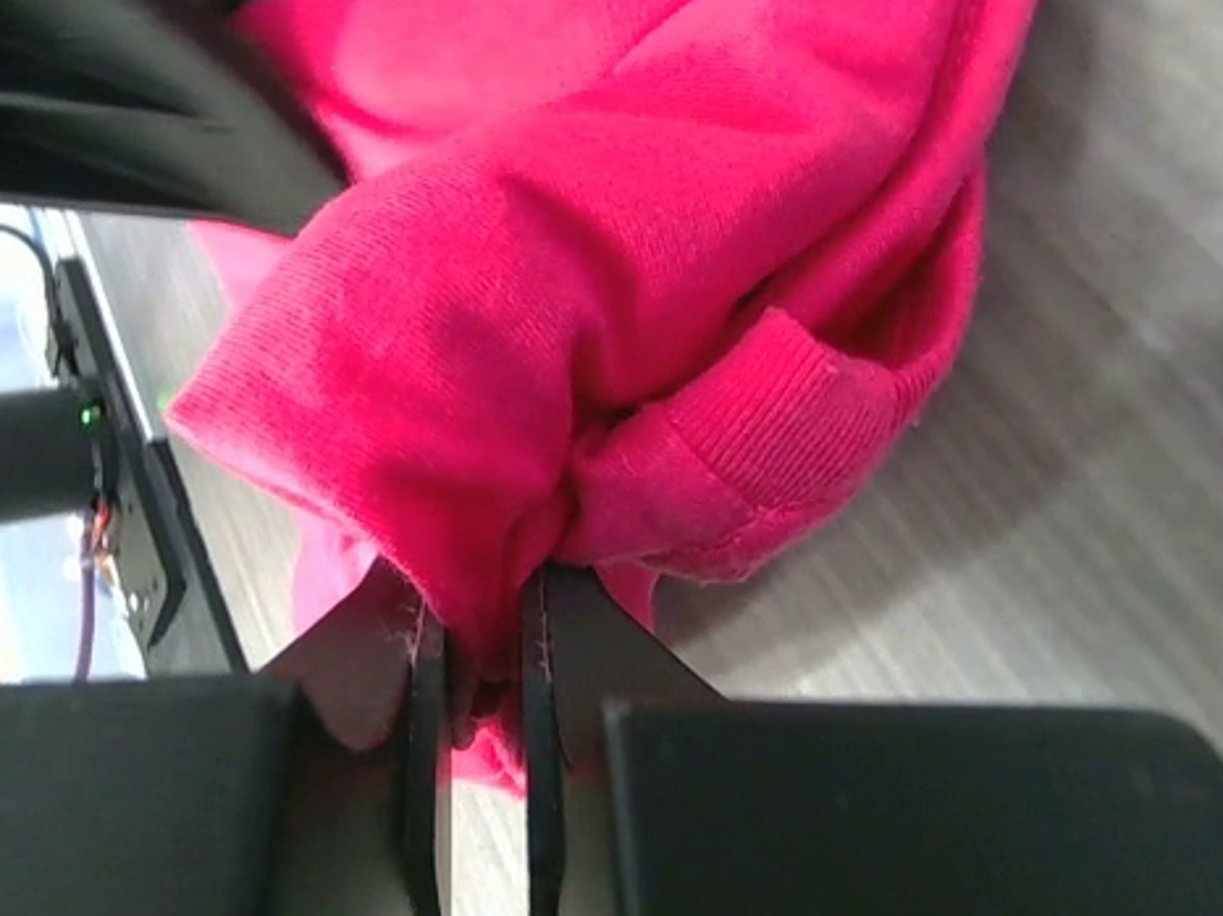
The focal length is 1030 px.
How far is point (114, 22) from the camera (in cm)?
14.8
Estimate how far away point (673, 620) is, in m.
0.202
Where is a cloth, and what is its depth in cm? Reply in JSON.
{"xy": [660, 93], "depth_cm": 12.0}
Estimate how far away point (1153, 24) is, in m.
0.120
